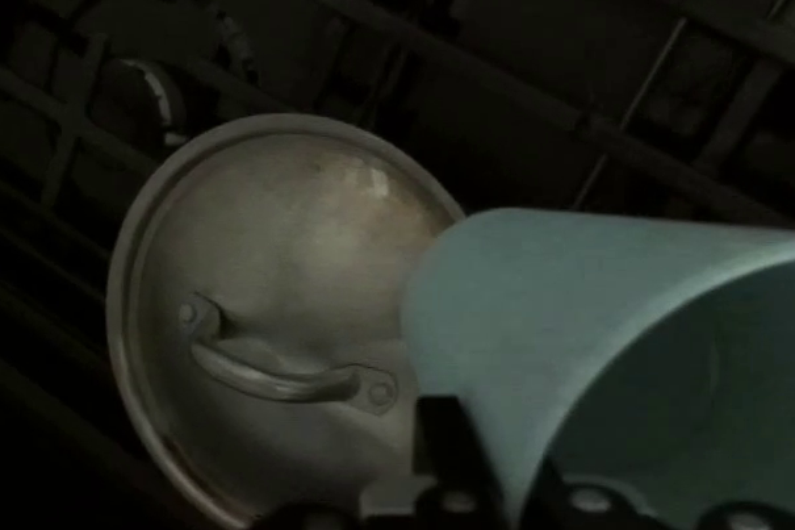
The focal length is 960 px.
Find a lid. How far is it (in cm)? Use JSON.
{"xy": [264, 297], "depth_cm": 42.2}
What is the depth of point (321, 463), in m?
0.435
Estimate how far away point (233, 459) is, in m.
0.457
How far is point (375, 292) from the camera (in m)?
0.398
